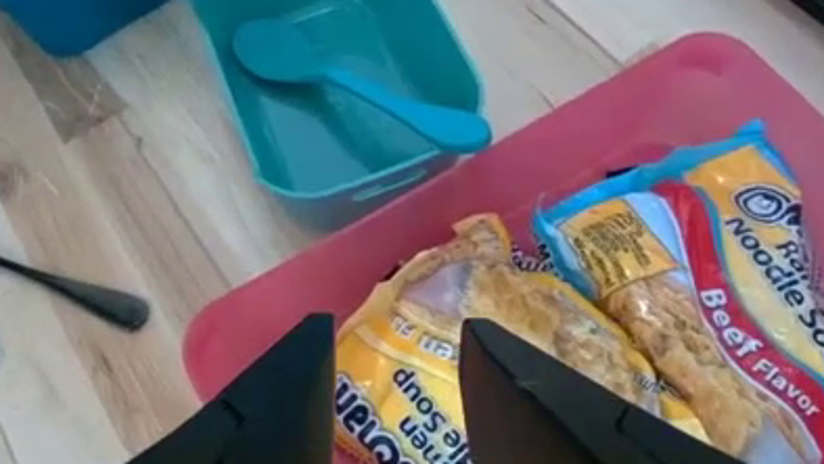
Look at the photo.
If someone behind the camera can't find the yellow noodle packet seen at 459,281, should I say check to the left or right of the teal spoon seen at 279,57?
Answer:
Right
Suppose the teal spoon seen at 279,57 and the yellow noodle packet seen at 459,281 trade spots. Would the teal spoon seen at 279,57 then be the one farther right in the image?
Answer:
Yes
